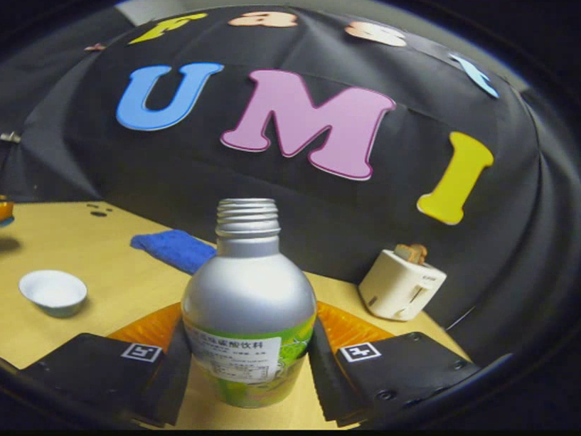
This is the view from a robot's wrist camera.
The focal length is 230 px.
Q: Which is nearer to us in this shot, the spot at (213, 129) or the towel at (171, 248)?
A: In the depth comparison of the spot at (213, 129) and the towel at (171, 248), the closer one is the towel at (171, 248).
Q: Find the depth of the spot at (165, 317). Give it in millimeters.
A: Looking through the camera, the spot at (165, 317) is about 98 mm away.
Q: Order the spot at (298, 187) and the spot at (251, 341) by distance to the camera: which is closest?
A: Comparing how far the spot at (298, 187) and the spot at (251, 341) are from the camera, the nearer is the spot at (251, 341).
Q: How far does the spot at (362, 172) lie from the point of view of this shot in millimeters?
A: In camera coordinates, the spot at (362, 172) has a depth of 521 mm.
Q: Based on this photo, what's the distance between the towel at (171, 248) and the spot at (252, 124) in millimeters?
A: The segment joining the towel at (171, 248) and the spot at (252, 124) has a length of 374 mm.
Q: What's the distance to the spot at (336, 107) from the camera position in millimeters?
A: Looking through the camera, the spot at (336, 107) is about 471 mm away.
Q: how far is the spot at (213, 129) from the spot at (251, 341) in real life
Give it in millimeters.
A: The direct distance between the spot at (251, 341) and the spot at (213, 129) works out to 549 mm.
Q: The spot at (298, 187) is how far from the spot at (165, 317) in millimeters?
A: Going straight from the spot at (165, 317) to the spot at (298, 187) covers 478 mm.
